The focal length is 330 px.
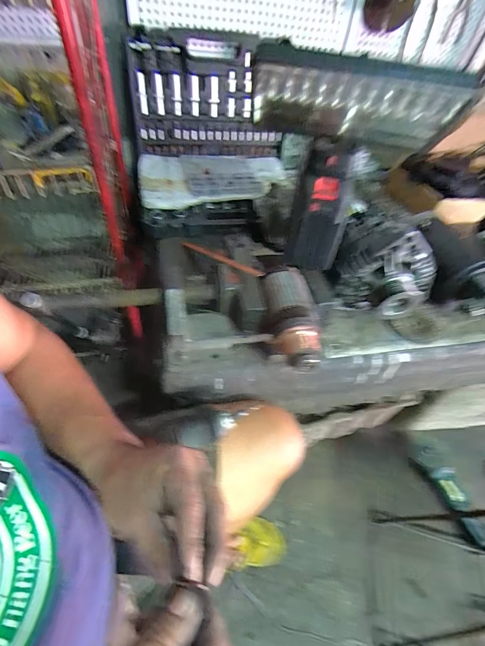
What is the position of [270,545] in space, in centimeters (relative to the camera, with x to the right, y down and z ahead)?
(6.8, 54.5, 80.7)

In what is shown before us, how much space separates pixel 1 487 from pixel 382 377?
538mm

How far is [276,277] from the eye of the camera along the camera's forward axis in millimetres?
490

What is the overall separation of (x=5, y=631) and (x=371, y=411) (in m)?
0.753

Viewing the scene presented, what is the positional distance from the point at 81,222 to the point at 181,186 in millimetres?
422

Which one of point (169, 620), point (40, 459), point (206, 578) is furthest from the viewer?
point (40, 459)

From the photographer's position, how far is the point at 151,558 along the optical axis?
0.259 metres

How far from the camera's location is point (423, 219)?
0.672 meters

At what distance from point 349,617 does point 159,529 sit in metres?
0.766

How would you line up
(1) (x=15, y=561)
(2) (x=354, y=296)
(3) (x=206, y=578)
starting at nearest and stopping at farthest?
(3) (x=206, y=578) → (1) (x=15, y=561) → (2) (x=354, y=296)

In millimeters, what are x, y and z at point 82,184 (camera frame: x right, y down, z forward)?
(-304, -262, 625)

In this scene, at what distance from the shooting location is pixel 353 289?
553 millimetres

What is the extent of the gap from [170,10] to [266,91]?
1.769ft

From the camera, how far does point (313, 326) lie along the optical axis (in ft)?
1.441

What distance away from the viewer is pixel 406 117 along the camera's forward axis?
1.170 ft

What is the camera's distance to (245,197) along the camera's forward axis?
739 millimetres

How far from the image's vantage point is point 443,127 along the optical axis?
35.6cm

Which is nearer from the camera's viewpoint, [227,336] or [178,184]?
[227,336]

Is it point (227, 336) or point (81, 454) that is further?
point (227, 336)

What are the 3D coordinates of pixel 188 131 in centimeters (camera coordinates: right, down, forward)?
(-13.2, -46.9, 80.9)

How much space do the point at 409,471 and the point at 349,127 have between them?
942 millimetres

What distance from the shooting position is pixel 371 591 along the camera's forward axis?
785mm

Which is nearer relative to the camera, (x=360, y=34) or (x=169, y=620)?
(x=169, y=620)
